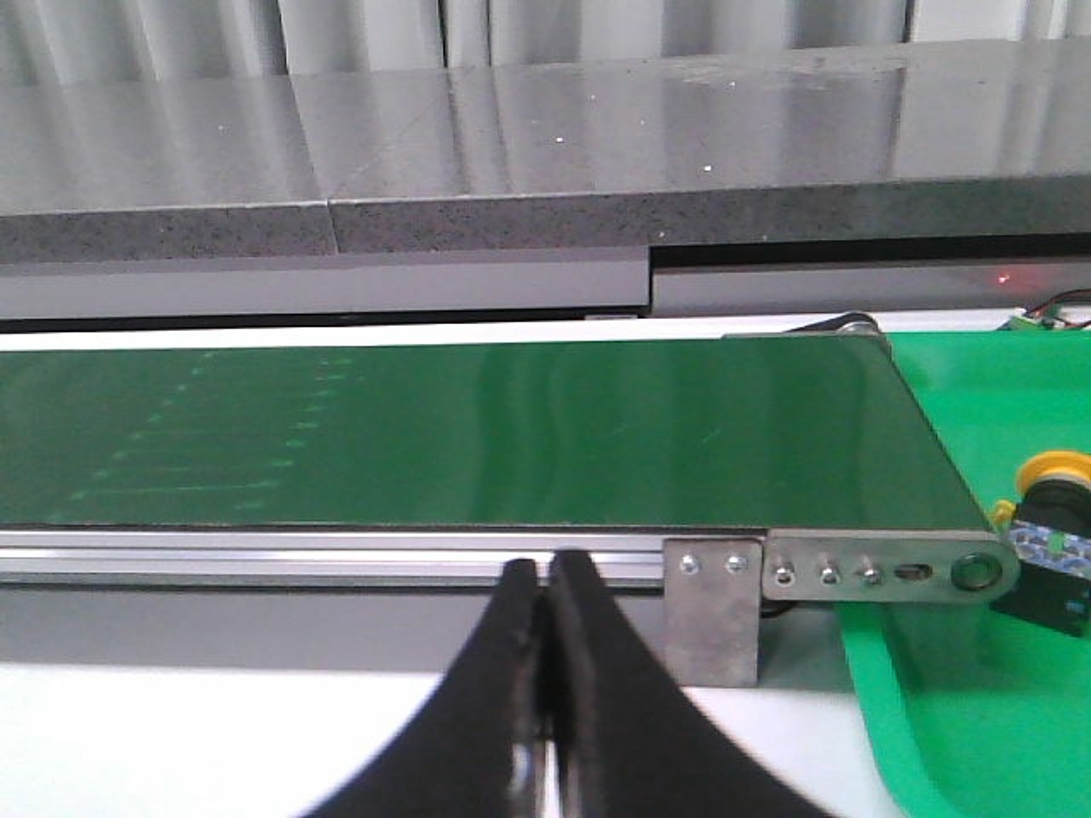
How far does the camera sit from the button in millimeters? A rough figure will do. Digits only. -> 332
Range to the metal bracket in millimeters? A rough figure will do. Digits only. -> 296
How far into the scene is the green conveyor belt, counting from the camera in millimeters? A rough figure will do. Digits only. -> 353
